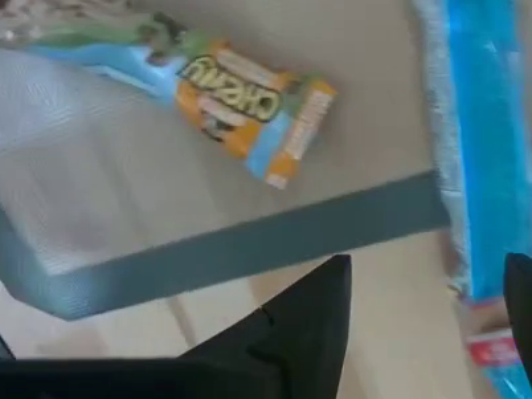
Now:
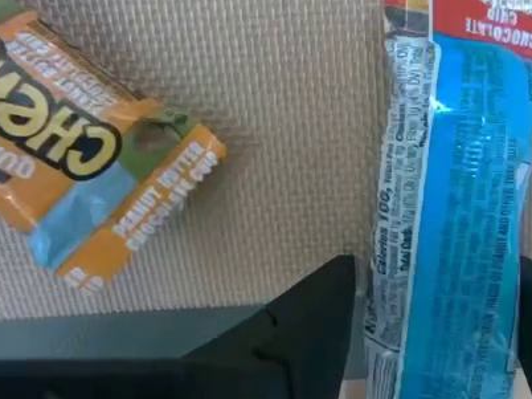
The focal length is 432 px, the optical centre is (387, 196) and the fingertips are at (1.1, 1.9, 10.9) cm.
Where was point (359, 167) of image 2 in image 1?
[415, 84]
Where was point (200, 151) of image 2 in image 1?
[323, 94]
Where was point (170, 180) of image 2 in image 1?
[308, 116]
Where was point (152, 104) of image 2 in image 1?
[291, 72]
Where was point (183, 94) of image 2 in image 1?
[306, 63]
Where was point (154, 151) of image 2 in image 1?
[297, 99]
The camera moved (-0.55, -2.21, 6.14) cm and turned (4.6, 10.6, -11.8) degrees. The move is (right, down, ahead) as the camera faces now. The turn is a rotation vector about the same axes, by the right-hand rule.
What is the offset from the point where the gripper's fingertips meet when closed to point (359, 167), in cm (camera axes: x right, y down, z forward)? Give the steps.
In image 1: (415, 84)
Lens distortion: small
Corrected for the turn = (415, 84) rotated by (-4.6, -10.6, 11.8) degrees = (354, 120)
Shift in y = 120 - 167 = -47 px
Pixels from centre = 120 - 196 = -76 px
Depth = (focal length × move down - pixels from centre × move ahead) / shift = (432 × (-2.21) - (-76) × 6.14) / (-47) = (-954.72 - (-466.64)) / (-47) = -488.08 / (-47) = 10.4 cm
Right of the camera = (x - centre x) × depth / focal length = (359 - 387) × 10.4 / 432 = -0.7 cm
Down from the camera = (y - centre y) × depth / focal length = (167 - 196) × 10.4 / 432 = -0.7 cm
From the fingertips = (right, down, depth) - fingertips = (-0.7, -0.7, 10.4) - (1.1, 1.9, 10.9) = (-1.8, -2.6, -0.5) cm
Between the fingers? no
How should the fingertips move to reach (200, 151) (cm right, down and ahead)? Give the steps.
In image 1: (323, 94)
Lens distortion: small
Corrected for the turn = (323, 94) rotated by (-4.6, -10.6, 11.8) degrees = (260, 107)
Shift in x = 260 - 200 = 60 px
Pixels from centre = 260 - 387 = -127 px
Depth = (focal length × move right - pixels from centre × move ahead) / shift = (432 × (-0.55) - (-127) × 6.14) / 60 = (-237.6 - (-779.78)) / 60 = 542.18 / 60 = 9.0 cm
Right of the camera = (x - centre x) × depth / focal length = (200 - 387) × 9.0 / 432 = -3.9 cm
Down from the camera = (y - centre y) × depth / focal length = (151 - 196) × 9.0 / 432 = -0.9 cm
From the fingertips = (right, down, depth) - fingertips = (-3.9, -0.9, 9.0) - (1.1, 1.9, 10.9) = (-5.0, -2.8, -1.9) cm
Between the fingers? no
